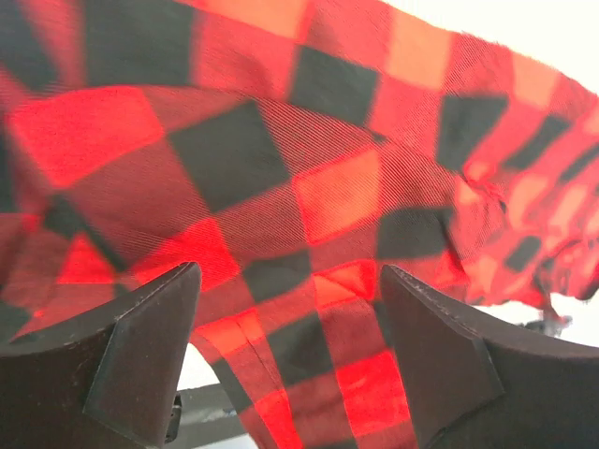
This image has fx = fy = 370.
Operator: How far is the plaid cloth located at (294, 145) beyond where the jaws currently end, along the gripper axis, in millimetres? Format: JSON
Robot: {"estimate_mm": 48}
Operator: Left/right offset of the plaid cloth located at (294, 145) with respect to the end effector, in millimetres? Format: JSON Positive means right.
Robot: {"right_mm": 2}
